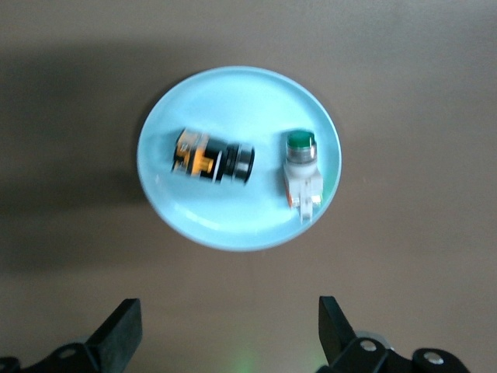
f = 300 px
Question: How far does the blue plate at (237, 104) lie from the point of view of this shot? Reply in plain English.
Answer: Relative to the camera, the blue plate at (237, 104) sits at a depth of 25.8 cm.

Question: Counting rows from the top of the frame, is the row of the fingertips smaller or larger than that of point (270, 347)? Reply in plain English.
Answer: The row number is smaller for the fingertips.

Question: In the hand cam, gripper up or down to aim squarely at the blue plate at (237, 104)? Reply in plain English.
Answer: In the camera picture, the jaws need to travel toward the blue plate at (237, 104) by going up.

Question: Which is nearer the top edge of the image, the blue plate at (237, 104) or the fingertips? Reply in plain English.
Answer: The blue plate at (237, 104) is nearer the top of the image than the fingertips.

